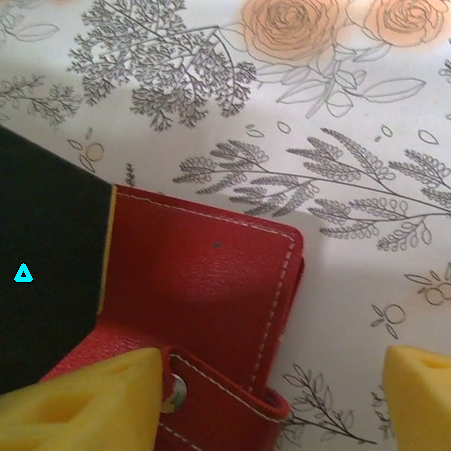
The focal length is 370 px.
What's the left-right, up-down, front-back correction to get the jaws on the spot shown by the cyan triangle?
left 46 mm; up 36 mm; back 13 mm
